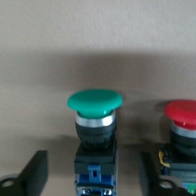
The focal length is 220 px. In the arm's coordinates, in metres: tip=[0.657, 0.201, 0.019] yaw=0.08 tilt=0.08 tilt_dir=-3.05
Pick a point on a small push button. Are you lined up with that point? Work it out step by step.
Small push button: at (95, 144)
Where the gripper would land: (94, 162)
Error right in the image ≈ 0.002 m
Error up in the image ≈ 0.017 m
Image right, in the arm's axes = (cos(yaw), sin(yaw)) = (cos(0.08), sin(0.08)) = (0.997, 0.080)
Image up, in the arm's axes = (-sin(yaw), cos(yaw)) = (-0.080, 0.997)
Move = error right · image right + error up · image up = 0.002 · (0.997, 0.080) + 0.017 · (-0.080, 0.997) = (0.001, 0.017) m
Goal = tip + move = (0.657, 0.201) + (0.001, 0.017) = (0.658, 0.218) m
Distance to move = √(0.001² + 0.017²) = 0.017 m
Lined up (within 0.02 m)? 0.017 < 0.02, so yes
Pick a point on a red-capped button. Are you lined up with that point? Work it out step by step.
Red-capped button: at (193, 140)
Where the gripper would land: (94, 162)
Error right in the image ≈ 0.071 m
Error up in the image ≈ 0.018 m
Image right, in the arm's axes = (cos(yaw), sin(yaw)) = (cos(0.08), sin(0.08)) = (0.997, 0.080)
Image up, in the arm's axes = (-sin(yaw), cos(yaw)) = (-0.080, 0.997)
Move = error right · image right + error up · image up = 0.071 · (0.997, 0.080) + 0.018 · (-0.080, 0.997) = (0.069, 0.024) m
Goal = tip + move = (0.657, 0.201) + (0.069, 0.024) = (0.726, 0.225) m
Distance to move = √(0.069² + 0.024²) = 0.073 m
Lined up (within 0.02 m)? 0.073 ≥ 0.02, so no
